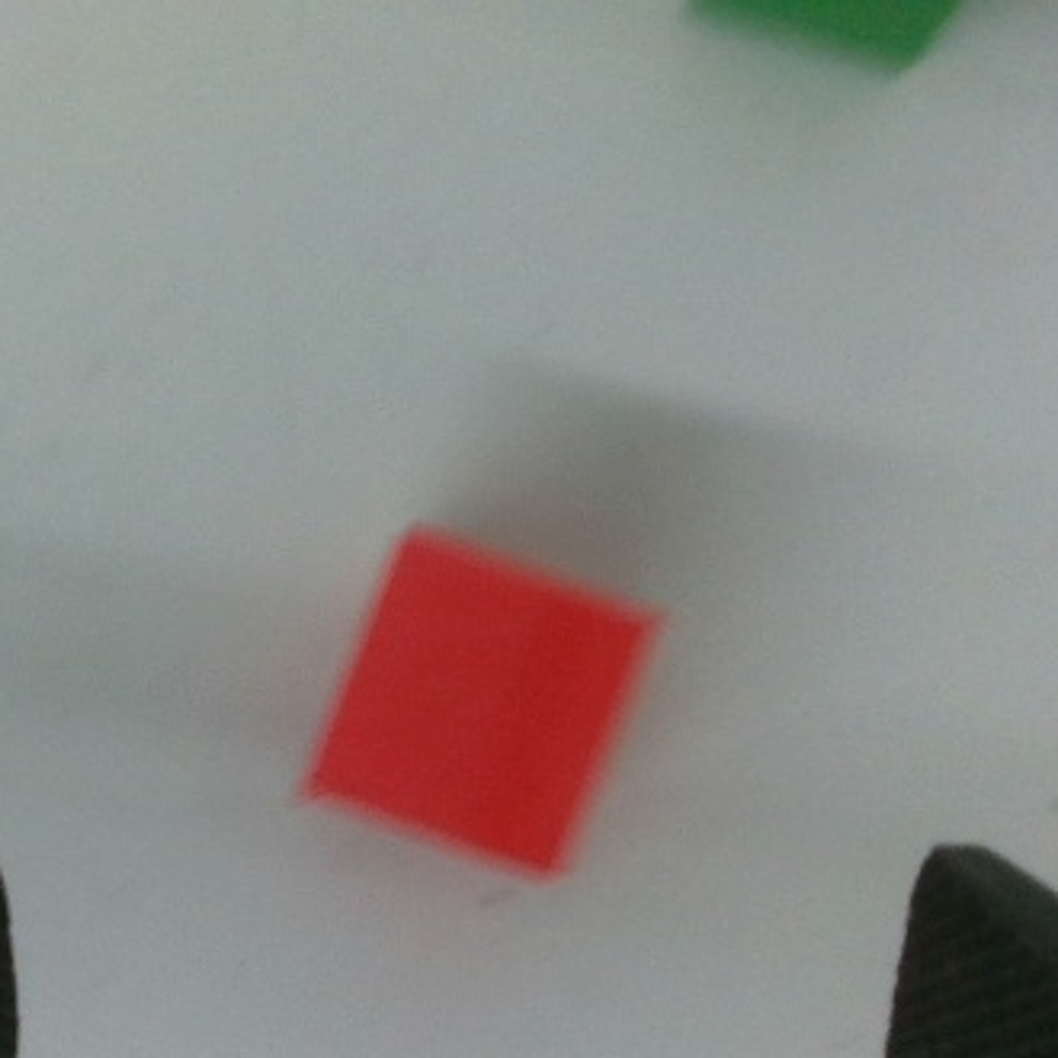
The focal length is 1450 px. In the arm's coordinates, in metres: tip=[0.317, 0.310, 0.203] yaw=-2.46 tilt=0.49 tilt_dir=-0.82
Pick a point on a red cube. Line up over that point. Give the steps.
Red cube: at (485, 694)
Where the gripper would land: (431, 845)
Gap right in the image ~ 0.007 m
Gap up in the image ~ 0.028 m
Image right, in the arm's axes = (cos(yaw), sin(yaw)) = (cos(-2.46), sin(-2.46)) = (-0.777, -0.630)
Image up, in the arm's axes = (-sin(yaw), cos(yaw)) = (0.630, -0.777)
Move = gap right * image right + gap up * image up = 0.007 * (-0.777, -0.630) + 0.028 * (0.630, -0.777) = (0.012, -0.026) m
Goal = tip + move = (0.317, 0.310) + (0.012, -0.026) = (0.329, 0.284) m
Distance to move = sqrt(0.012**2 + (-0.026)**2) = 0.029 m
Lined up before moving (within 0.02 m)? 0.029 >= 0.02, so no
